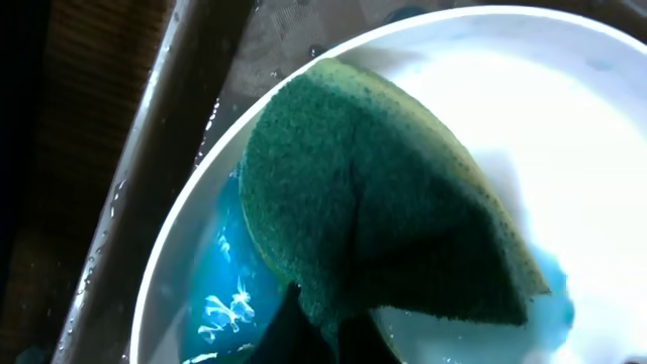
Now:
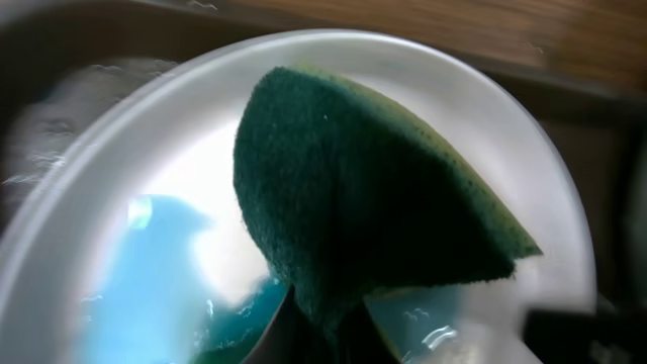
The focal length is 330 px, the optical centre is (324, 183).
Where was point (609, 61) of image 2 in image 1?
out of view
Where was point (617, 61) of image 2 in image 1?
out of view
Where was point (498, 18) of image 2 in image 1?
out of view
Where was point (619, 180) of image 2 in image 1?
out of view
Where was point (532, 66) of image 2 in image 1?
out of view
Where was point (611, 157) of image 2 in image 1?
out of view
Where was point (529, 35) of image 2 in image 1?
out of view
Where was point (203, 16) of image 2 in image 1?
out of view
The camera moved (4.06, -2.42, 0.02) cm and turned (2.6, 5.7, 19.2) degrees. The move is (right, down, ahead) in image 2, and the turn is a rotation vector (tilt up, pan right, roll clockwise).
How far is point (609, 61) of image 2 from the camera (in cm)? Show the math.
Same point in image 1: out of view, so can't triangulate
Depth ≈ 15.3 cm
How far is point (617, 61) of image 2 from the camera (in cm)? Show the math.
Same point in image 1: out of view, so can't triangulate
Depth ≈ 15.4 cm
